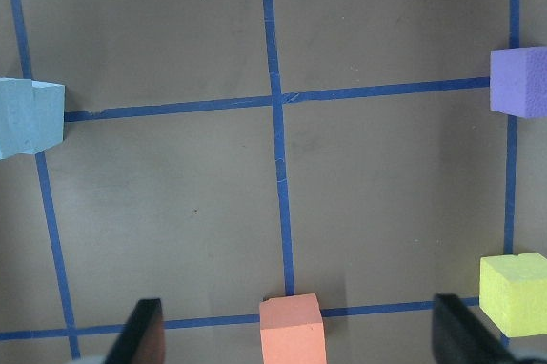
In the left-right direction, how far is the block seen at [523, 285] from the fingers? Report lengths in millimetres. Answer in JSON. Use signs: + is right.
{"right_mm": 235}
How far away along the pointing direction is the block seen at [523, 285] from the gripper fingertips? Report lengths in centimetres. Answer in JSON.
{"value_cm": 24.9}
